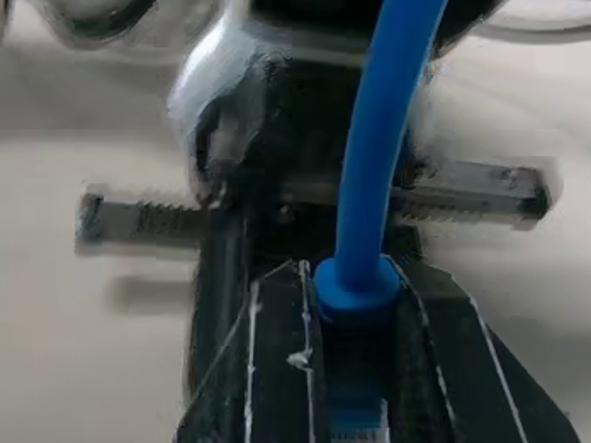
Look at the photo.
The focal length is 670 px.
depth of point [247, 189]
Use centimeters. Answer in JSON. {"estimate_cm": 14.2}
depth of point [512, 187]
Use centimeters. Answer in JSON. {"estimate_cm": 16.8}
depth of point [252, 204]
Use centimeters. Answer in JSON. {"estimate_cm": 14.3}
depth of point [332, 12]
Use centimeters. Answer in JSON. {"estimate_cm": 12.7}
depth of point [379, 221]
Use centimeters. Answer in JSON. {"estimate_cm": 7.8}
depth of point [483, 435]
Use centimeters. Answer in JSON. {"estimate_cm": 6.3}
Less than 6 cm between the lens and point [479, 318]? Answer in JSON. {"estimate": false}
